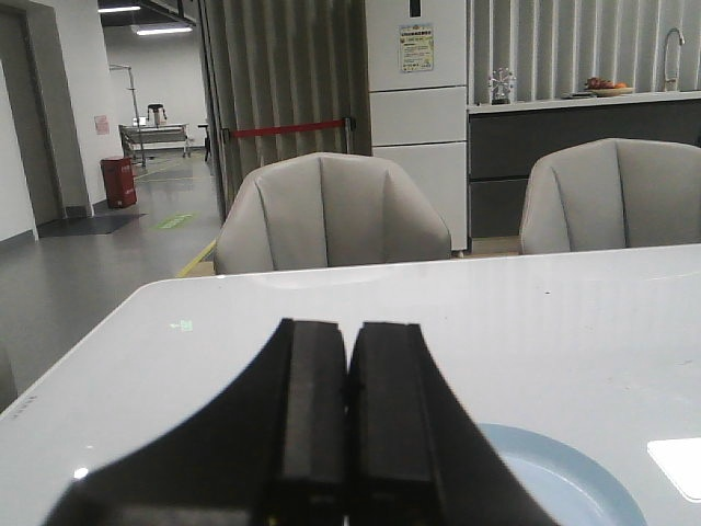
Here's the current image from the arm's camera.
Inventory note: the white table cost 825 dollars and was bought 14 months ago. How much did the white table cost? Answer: The white table cost 825 dollars.
Of the plate seen at column 570, row 482 and pixel column 318, row 191, which one is farther from the camera? Answer: pixel column 318, row 191
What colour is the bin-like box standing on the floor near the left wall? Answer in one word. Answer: Red
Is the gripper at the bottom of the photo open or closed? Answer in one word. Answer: Closed
How far does pixel column 353, row 450 lie from the point of view of this shot, in centimetres? Just the number. Answer: 8
how far is pixel column 353, row 450 from the plate seen at column 570, row 482 in real life
Report lengths in centimetres. Just the number. Answer: 38
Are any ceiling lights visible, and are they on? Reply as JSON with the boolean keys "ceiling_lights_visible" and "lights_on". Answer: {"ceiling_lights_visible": true, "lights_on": true}
